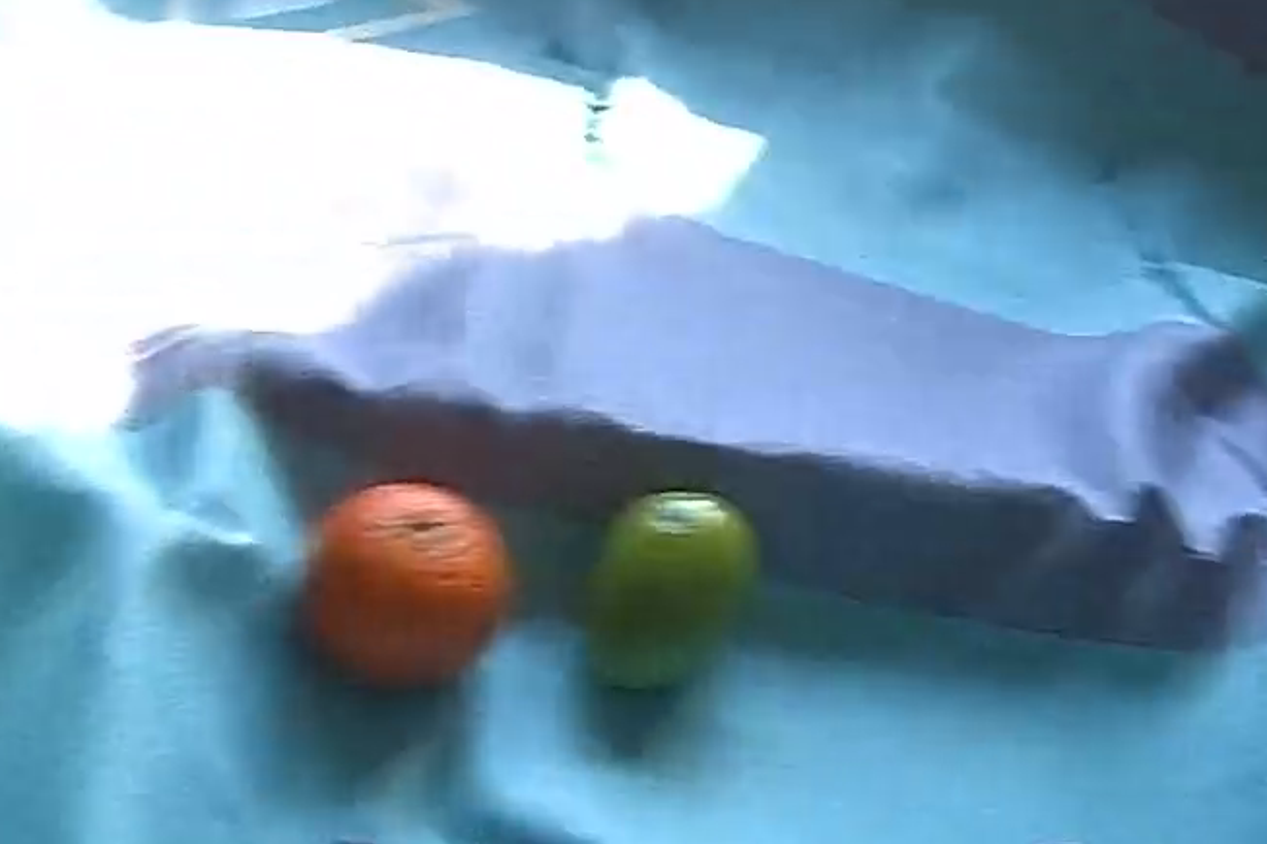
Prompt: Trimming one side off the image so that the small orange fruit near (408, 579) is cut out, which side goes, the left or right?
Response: left

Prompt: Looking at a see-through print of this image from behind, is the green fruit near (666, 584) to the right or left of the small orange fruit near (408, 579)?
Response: left

